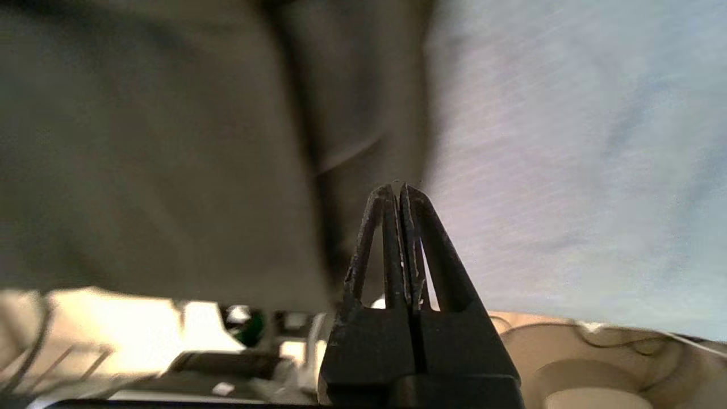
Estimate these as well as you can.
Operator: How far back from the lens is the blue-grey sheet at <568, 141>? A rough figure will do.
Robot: 0.23 m.
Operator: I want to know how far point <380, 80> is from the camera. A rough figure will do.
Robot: 0.19 m.
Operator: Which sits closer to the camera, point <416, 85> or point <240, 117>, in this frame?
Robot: Point <416, 85>.
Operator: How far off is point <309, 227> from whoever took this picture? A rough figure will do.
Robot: 0.25 m.
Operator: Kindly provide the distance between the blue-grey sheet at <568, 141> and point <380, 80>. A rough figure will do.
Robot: 0.13 m.
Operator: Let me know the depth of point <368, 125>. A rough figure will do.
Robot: 0.21 m.
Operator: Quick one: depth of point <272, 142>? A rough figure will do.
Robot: 0.23 m.
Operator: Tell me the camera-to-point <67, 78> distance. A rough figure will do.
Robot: 0.22 m.
